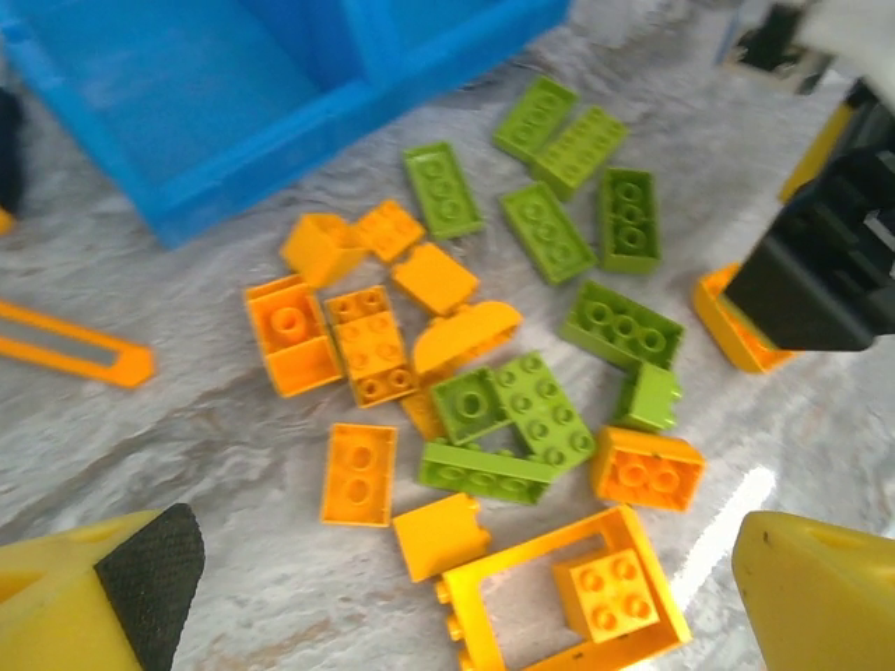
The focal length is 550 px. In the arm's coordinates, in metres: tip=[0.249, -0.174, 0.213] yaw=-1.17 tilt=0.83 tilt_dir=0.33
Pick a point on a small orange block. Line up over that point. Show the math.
Small orange block: at (441, 536)
Spot straight below the gripper: (435, 553)
Offset right in the image ≈ 0.002 m
Offset up in the image ≈ 0.008 m
Image right, in the arm's axes = (cos(yaw), sin(yaw)) = (cos(-1.17), sin(-1.17)) = (0.390, -0.921)
Image up, in the arm's axes = (-sin(yaw), cos(yaw)) = (0.921, 0.390)
Move = offset right × image right + offset up × image up = 0.002 × (0.390, -0.921) + 0.008 × (0.921, 0.390) = (0.008, 0.001) m
New position = tip + move = (0.249, -0.174) + (0.008, 0.001) = (0.257, -0.173) m
Distance to move = √(0.008² + 0.001²) = 0.008 m
Lined up before the move (within 0.02 m)? 0.008 < 0.02, so yes
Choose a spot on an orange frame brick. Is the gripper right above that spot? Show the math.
Orange frame brick: at (642, 543)
Spot straight below the gripper: (435, 553)
Offset right in the image ≈ 0.097 m
Offset up in the image ≈ 0.003 m
Image right, in the arm's axes = (cos(yaw), sin(yaw)) = (cos(-1.17), sin(-1.17)) = (0.390, -0.921)
Image up, in the arm's axes = (-sin(yaw), cos(yaw)) = (0.921, 0.390)
Move = offset right × image right + offset up × image up = 0.097 × (0.390, -0.921) + 0.003 × (0.921, 0.390) = (0.041, -0.088) m
New position = tip + move = (0.249, -0.174) + (0.041, -0.088) = (0.290, -0.262) m
Distance to move = √(0.041² + (-0.088)²) = 0.097 m
Lined up (within 0.02 m)? 0.097 ≥ 0.02, so no
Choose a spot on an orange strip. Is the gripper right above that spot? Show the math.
Orange strip: at (70, 343)
Spot straight below the gripper: (435, 553)
Offset right in the image ≈ -0.194 m
Offset up in the image ≈ 0.102 m
Image right, in the arm's axes = (cos(yaw), sin(yaw)) = (cos(-1.17), sin(-1.17)) = (0.390, -0.921)
Image up, in the arm's axes = (-sin(yaw), cos(yaw)) = (0.921, 0.390)
Move = offset right × image right + offset up × image up = -0.194 × (0.390, -0.921) + 0.102 × (0.921, 0.390) = (0.018, 0.218) m
New position = tip + move = (0.249, -0.174) + (0.018, 0.218) = (0.267, 0.044) m
Distance to move = √(0.018² + 0.218²) = 0.219 m
Lined up (within 0.02 m)? 0.219 ≥ 0.02, so no
